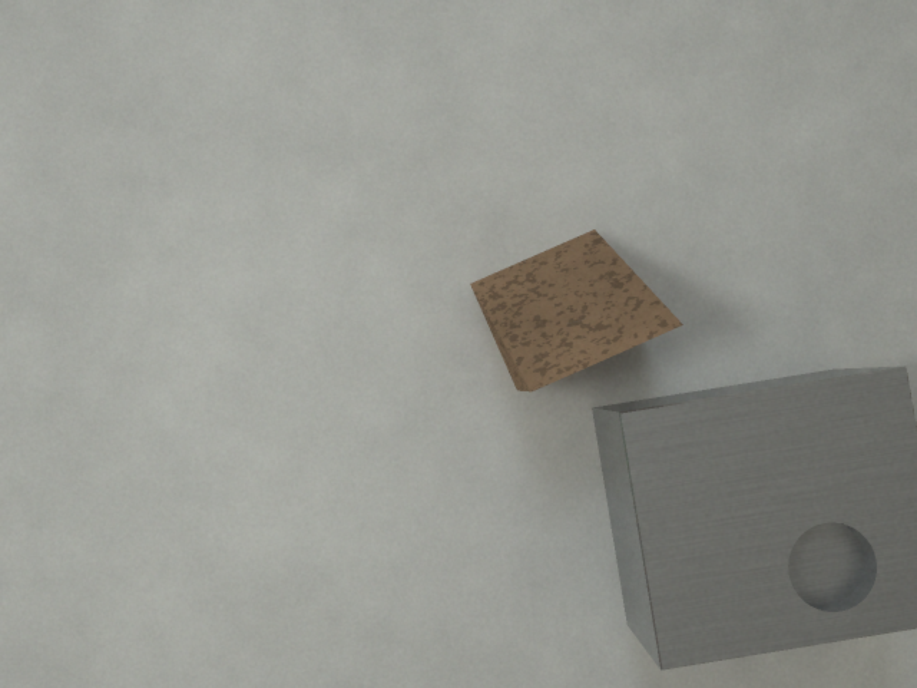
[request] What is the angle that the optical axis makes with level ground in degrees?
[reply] 88°
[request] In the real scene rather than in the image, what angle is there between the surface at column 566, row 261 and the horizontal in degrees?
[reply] 58°
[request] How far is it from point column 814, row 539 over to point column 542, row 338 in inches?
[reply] 4.0in
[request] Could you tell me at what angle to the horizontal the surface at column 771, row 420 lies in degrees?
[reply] 0°
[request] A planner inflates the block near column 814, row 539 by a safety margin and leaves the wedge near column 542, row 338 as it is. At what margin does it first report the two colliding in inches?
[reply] 0.6in
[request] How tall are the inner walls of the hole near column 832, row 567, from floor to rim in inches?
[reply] 0.4in
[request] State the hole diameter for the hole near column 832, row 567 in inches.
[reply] 1.0in
